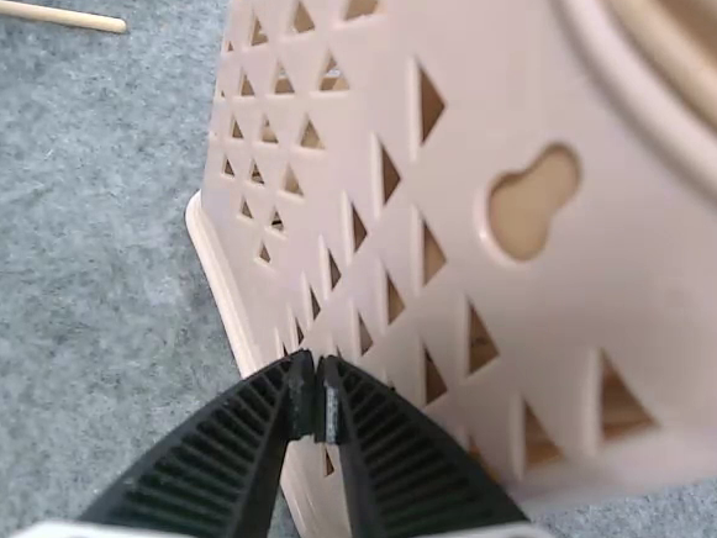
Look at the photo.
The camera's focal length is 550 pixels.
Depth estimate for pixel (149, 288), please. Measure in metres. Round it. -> 0.20 m
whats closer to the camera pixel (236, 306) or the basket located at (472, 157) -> the basket located at (472, 157)
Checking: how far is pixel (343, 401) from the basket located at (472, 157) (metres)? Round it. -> 0.06 m
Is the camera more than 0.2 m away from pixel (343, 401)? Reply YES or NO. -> NO
